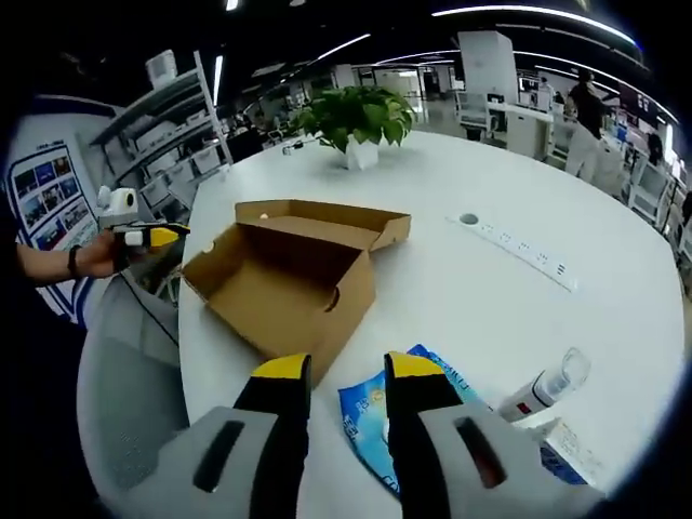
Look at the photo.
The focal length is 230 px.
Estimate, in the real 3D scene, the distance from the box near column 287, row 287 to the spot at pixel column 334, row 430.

Somewhere around 24.1 cm.

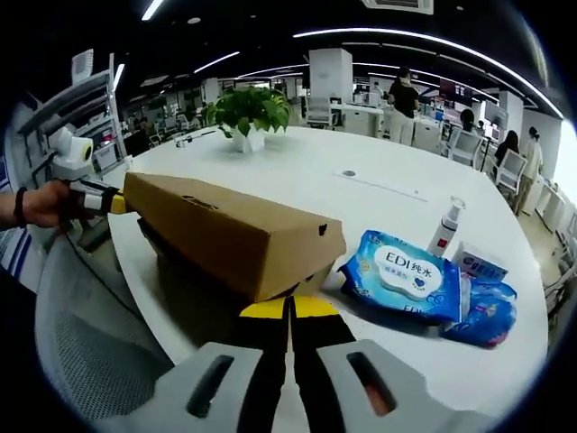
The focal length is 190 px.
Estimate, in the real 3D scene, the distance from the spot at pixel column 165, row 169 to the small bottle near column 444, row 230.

Somewhere around 100.5 cm.

